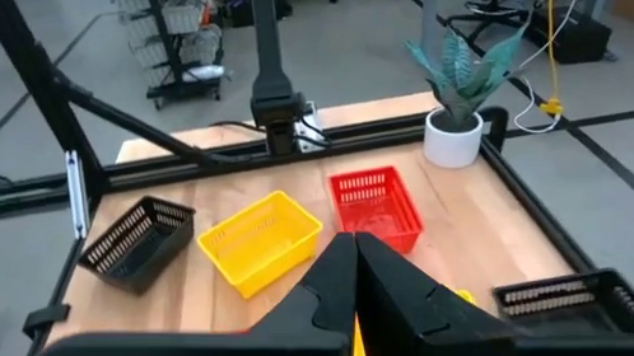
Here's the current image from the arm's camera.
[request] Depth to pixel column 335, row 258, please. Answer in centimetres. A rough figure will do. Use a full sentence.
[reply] From the viewpoint of this photo, pixel column 335, row 258 is 9 cm away.
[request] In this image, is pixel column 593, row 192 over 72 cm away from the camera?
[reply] yep
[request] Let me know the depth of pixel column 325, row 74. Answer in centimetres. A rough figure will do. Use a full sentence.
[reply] The distance from the camera to pixel column 325, row 74 is 280 cm.
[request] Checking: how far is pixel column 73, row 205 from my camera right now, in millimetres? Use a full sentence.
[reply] Pixel column 73, row 205 lies at roughly 708 mm from the camera.
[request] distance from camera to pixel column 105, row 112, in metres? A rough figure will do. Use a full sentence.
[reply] The camera sees pixel column 105, row 112 at a depth of 0.69 m.
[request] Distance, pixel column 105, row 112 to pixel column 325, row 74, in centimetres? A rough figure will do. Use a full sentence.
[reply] A string stretched from pixel column 105, row 112 to pixel column 325, row 74 would measure 223 cm.
